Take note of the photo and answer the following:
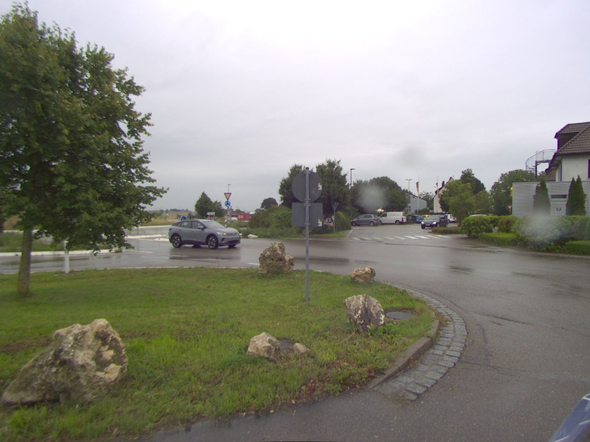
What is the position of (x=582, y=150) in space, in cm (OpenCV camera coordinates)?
(2468, -579, 3094)

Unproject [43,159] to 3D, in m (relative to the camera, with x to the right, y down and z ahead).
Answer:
(-5.17, -1.22, 7.60)

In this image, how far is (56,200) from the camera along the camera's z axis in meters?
7.29

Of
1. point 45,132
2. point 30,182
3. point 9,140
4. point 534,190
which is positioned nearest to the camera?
point 9,140

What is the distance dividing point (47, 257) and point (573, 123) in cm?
4482

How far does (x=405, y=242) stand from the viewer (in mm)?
22135

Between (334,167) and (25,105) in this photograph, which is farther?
(334,167)

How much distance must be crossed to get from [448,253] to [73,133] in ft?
47.5

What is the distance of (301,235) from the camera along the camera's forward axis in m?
28.6

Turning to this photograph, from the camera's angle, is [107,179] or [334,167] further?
[334,167]

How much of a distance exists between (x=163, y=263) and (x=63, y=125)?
8.45 m

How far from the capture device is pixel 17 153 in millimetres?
7018

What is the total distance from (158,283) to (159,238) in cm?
1764

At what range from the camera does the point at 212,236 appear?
798 inches

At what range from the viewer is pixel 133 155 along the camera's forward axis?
8655mm

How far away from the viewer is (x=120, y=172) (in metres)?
8.85

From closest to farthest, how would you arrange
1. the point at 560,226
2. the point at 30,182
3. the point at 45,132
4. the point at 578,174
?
the point at 30,182 → the point at 45,132 → the point at 560,226 → the point at 578,174

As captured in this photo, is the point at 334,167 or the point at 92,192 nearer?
the point at 92,192

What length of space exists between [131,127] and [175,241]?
45.7 ft

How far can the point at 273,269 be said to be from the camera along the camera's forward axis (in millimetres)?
10620

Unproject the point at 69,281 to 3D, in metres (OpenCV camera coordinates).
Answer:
(-6.80, 1.75, 11.16)

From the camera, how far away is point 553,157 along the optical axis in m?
36.3

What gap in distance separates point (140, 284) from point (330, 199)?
2289 cm
